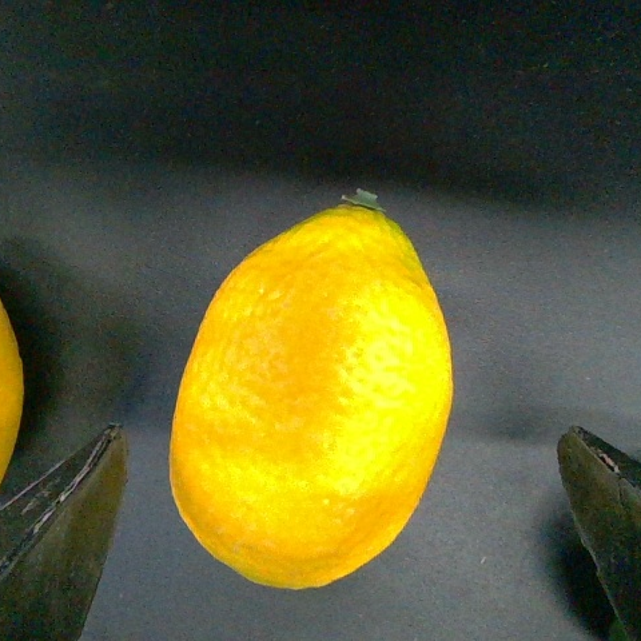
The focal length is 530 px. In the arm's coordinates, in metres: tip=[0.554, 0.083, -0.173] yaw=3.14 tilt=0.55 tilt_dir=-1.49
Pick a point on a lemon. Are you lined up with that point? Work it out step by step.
Lemon: pixel (311, 402)
Spot straight below the gripper: (337, 445)
Gap right in the picture ≈ -0.005 m
Gap up in the picture ≈ 0.009 m
Picture right, in the arm's axes = (cos(yaw), sin(yaw)) = (cos(3.14), sin(3.14)) = (-1.000, 0.002)
Picture up, in the arm's axes = (-sin(yaw), cos(yaw)) = (-0.002, -1.000)
Move = gap right * picture right + gap up * picture up = -0.005 * (-1.000, 0.002) + 0.009 * (-0.002, -1.000) = (0.005, -0.009) m
New position = tip + move = (0.554, 0.083) + (0.005, -0.009) = (0.559, 0.074) m
Distance to move = sqrt(0.005^2 + (-0.009)^2) = 0.010 m
Lined up (within 0.02 m)? 0.010 < 0.02, so yes
